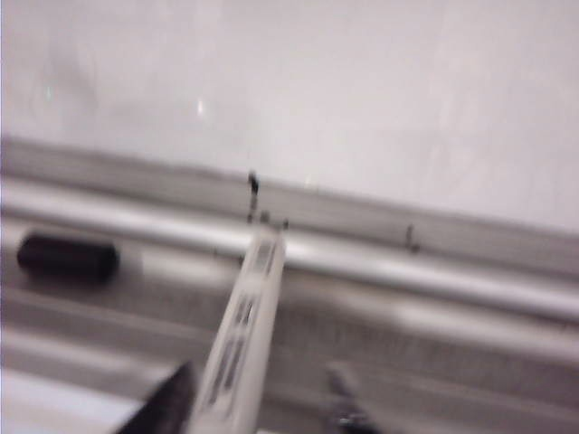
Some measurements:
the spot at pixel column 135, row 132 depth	16.5 centimeters.
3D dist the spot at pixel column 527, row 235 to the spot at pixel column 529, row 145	3.5 centimeters.
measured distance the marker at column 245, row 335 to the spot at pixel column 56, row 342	6.5 centimeters.
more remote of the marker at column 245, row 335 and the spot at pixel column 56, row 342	The spot at pixel column 56, row 342.
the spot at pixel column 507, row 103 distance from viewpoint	13.6 centimeters.
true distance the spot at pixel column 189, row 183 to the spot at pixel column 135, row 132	2.9 centimeters.
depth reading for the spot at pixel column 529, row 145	14.0 centimeters.
